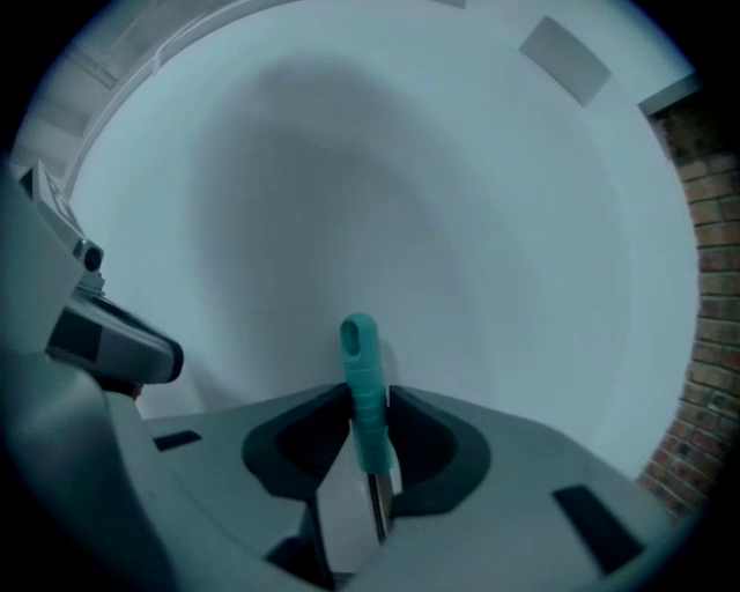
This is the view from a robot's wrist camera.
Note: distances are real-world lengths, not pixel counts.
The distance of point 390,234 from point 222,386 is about 19.5 centimetres.
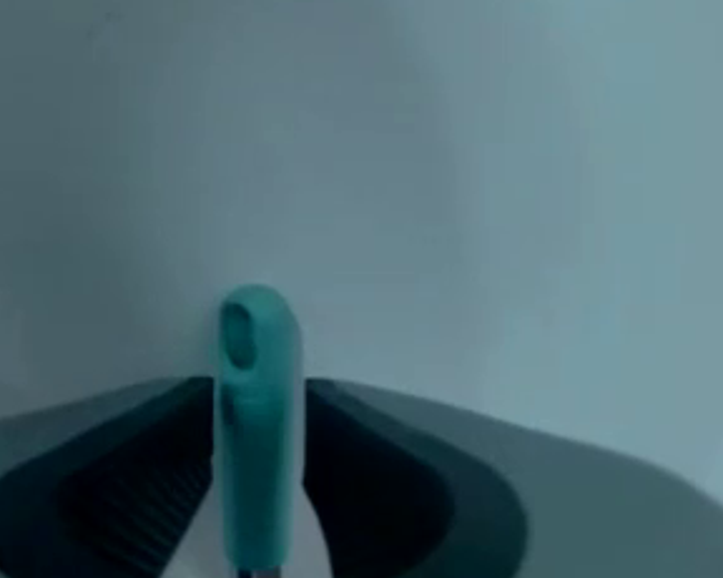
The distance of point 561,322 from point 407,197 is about 9.8 centimetres.
